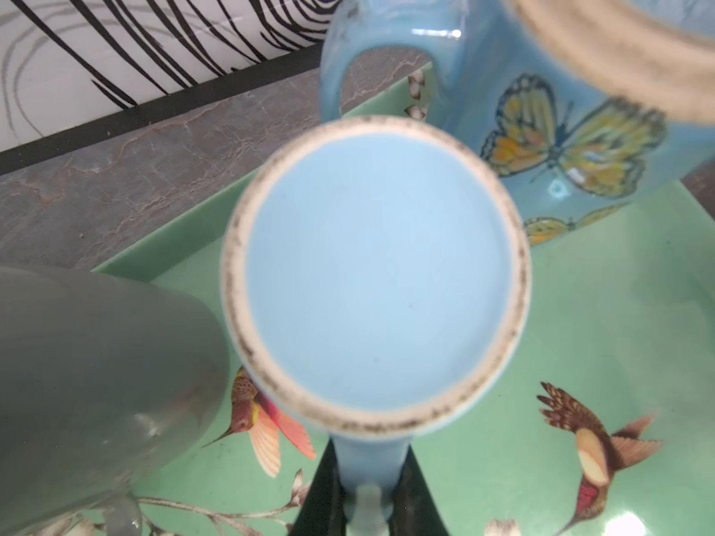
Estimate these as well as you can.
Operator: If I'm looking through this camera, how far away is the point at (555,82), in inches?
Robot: 2.4 inches or so.
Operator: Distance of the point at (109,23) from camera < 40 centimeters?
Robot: Yep.
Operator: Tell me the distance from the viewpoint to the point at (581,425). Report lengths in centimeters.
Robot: Looks like 14.4 centimeters.
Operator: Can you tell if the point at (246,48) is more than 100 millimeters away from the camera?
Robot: Yep.
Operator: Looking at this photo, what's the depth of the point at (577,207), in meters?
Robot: Depth: 0.090 meters.
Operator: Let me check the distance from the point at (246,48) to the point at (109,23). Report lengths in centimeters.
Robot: roughly 7.4 centimeters
